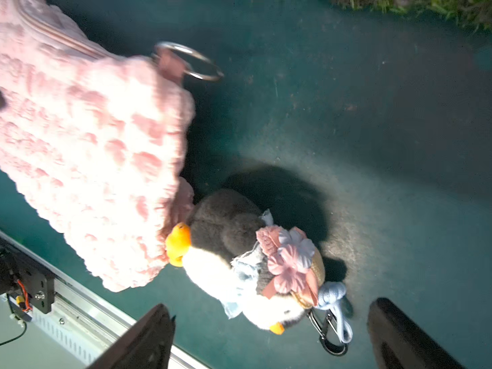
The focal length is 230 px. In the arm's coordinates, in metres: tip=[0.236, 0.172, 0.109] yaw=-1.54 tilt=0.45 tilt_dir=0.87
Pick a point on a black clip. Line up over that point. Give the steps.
Black clip: pixel (334, 350)
Going straight down, the gripper lands at: (299, 266)
Offset right in the picture ≈ 0.023 m
Offset up in the picture ≈ -0.096 m
Picture right, in the arm's axes = (cos(yaw), sin(yaw)) = (cos(-1.54), sin(-1.54)) = (0.031, -1.000)
Picture up, in the arm's axes = (-sin(yaw), cos(yaw)) = (1.000, 0.031)
Move = offset right × picture right + offset up × picture up = 0.023 × (0.031, -1.000) + (-0.096) × (1.000, 0.031) = (-0.095, -0.026) m
Target = tip + move = (0.236, 0.172) + (-0.095, -0.026) = (0.141, 0.146) m
Length of the move = √((-0.095)² + (-0.026)²) = 0.098 m
Lined up before moving (within 0.02 m)? 0.098 ≥ 0.02, so no
